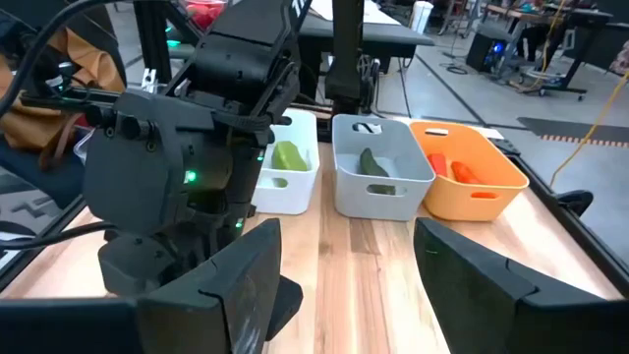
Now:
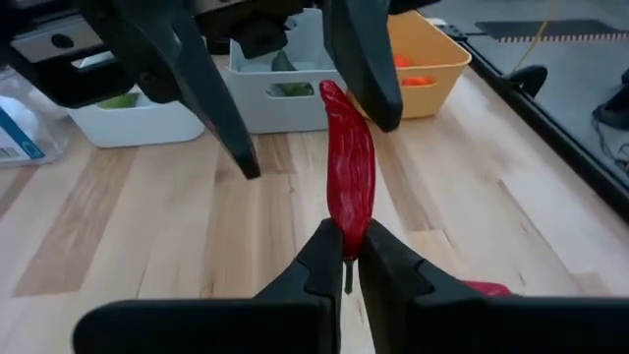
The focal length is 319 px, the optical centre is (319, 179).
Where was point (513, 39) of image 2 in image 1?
[555, 138]
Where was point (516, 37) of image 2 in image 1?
[559, 136]
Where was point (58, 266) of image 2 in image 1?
hidden
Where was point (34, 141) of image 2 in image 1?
hidden
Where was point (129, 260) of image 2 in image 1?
hidden
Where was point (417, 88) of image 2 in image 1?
[481, 200]
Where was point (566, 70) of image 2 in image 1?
[612, 175]
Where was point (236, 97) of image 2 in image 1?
[341, 189]
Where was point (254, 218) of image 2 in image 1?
[350, 289]
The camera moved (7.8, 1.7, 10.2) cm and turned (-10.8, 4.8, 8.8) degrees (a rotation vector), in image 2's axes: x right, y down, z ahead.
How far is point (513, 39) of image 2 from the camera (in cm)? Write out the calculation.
Match in image 1: (555, 138)
Lens distortion: small
Corrected for the turn = (555, 138) rotated by (10.8, -4.8, -8.8) degrees = (514, 45)
Parallax in y = 45 - 39 = 6 px, too small to triangulate
Depth ~ 310.0 cm
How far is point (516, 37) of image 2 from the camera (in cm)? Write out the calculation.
Match in image 1: (559, 136)
Lens distortion: small
Corrected for the turn = (559, 136) rotated by (10.8, -4.8, -8.8) degrees = (517, 42)
Parallax in y = 42 - 37 = 5 px, too small to triangulate
Depth ~ 314.2 cm
